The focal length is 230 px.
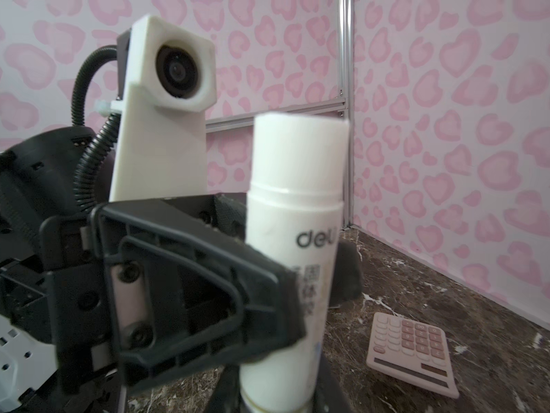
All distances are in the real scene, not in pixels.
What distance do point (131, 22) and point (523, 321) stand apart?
0.96m

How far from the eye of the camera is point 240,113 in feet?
2.08

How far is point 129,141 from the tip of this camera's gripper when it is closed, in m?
0.10

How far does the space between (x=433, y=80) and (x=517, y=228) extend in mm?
334

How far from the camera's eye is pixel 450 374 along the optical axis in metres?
0.35

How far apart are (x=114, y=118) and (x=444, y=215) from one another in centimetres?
67.4

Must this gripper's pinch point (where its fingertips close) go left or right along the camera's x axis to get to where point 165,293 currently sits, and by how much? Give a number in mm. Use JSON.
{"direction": "left", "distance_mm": 40}

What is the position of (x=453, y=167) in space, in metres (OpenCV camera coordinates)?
(0.406, -0.084, 0.526)

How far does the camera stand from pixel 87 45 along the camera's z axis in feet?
1.54

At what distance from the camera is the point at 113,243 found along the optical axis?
0.09 m

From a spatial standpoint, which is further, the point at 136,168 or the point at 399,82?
the point at 399,82

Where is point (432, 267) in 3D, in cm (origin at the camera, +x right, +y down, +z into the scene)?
(40.3, 14.7, 59.0)

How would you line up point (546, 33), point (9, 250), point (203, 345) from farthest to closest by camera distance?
point (546, 33) > point (9, 250) > point (203, 345)

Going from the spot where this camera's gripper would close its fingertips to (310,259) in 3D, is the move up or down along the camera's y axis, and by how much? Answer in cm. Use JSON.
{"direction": "up", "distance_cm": 3.9}

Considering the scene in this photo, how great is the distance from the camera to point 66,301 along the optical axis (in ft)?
0.27

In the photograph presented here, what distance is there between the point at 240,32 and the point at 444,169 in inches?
23.17

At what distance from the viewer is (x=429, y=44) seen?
515 millimetres

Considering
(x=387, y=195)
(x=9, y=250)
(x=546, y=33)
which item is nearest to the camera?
(x=9, y=250)

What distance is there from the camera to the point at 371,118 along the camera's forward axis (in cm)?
69.3

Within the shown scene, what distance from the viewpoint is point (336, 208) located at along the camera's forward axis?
0.06 meters

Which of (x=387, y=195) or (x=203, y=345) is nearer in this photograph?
(x=203, y=345)

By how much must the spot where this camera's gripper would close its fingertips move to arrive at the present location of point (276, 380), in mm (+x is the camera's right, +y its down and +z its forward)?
(2, -7, -33)

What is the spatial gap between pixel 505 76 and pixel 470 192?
21.0cm

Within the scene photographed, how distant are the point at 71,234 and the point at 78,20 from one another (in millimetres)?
590

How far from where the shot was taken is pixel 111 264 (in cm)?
8.3

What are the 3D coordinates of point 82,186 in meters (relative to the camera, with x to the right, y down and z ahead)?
(-0.111, -0.011, 0.133)
